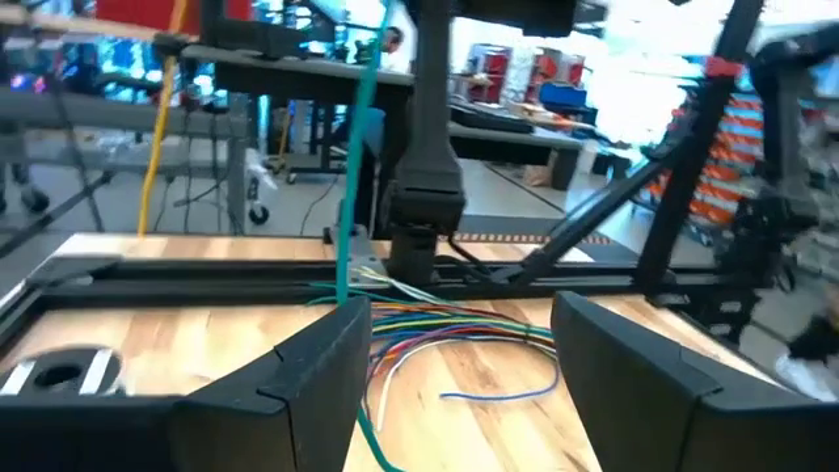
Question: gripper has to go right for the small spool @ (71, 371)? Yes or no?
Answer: no

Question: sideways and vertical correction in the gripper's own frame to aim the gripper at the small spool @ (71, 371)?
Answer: left: 25.1 cm, down: 12.7 cm

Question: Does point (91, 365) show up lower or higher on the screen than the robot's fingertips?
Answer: lower

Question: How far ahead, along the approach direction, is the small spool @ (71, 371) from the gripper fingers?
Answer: roughly 14.2 cm

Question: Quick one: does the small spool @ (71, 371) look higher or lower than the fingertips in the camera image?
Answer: lower

